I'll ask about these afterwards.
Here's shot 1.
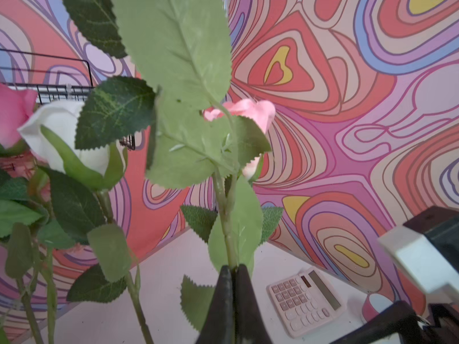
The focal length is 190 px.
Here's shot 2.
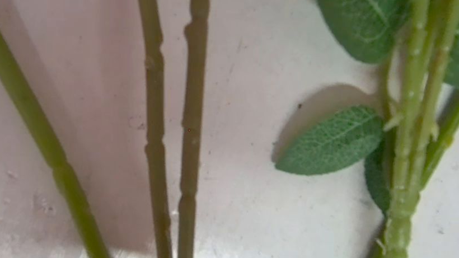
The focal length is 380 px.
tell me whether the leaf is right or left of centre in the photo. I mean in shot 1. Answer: left
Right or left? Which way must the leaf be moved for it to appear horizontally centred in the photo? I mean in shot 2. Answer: left
